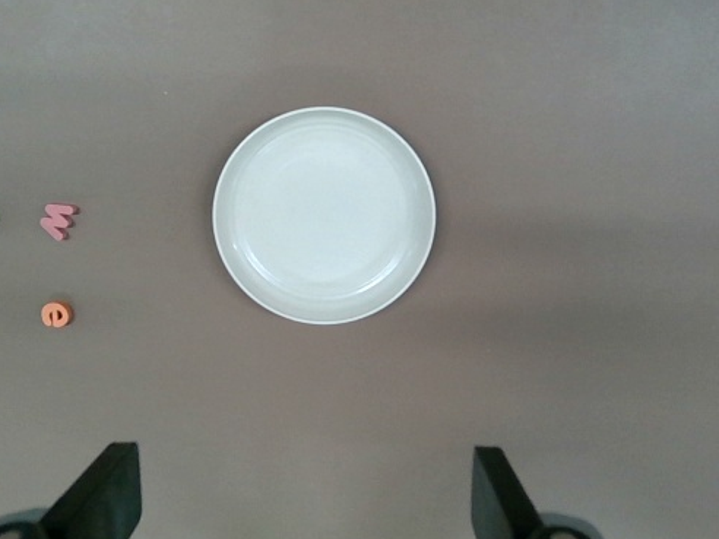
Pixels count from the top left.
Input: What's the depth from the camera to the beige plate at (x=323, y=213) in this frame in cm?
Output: roughly 52.5 centimetres
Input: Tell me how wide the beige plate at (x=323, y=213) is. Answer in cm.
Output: roughly 20.0 centimetres
